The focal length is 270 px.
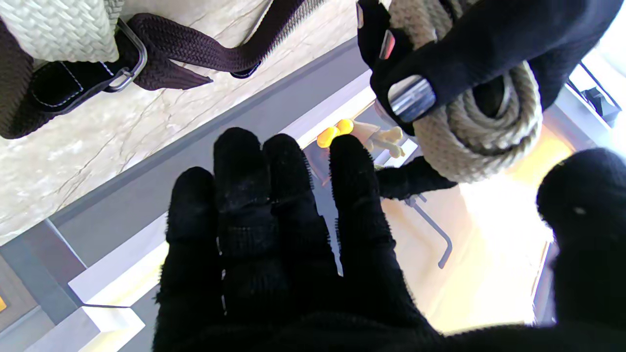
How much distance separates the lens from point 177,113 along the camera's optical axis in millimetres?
351

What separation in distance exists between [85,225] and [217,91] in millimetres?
244

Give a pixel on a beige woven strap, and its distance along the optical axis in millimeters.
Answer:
(58, 24), 101 millimeters

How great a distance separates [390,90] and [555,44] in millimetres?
55

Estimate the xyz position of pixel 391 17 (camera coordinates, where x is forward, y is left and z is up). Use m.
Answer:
(0.140, -0.041, 0.083)

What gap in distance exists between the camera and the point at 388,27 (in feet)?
0.474

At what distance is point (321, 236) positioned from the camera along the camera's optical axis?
0.100 meters

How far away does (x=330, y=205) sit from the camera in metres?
0.441

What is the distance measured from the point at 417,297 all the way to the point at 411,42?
433mm

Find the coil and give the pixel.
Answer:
(484, 122)

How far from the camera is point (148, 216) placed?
36.3cm

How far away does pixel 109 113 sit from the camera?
260 millimetres

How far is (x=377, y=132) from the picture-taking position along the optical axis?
1.765ft

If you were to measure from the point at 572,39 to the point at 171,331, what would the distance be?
164 millimetres

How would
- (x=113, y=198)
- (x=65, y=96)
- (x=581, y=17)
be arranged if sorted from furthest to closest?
1. (x=113, y=198)
2. (x=65, y=96)
3. (x=581, y=17)

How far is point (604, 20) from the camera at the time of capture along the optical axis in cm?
9.3

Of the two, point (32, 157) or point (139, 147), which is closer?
point (32, 157)

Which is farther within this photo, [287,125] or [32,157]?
[287,125]

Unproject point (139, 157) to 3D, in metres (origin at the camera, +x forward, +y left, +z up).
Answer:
(0.374, 0.244, 0.026)
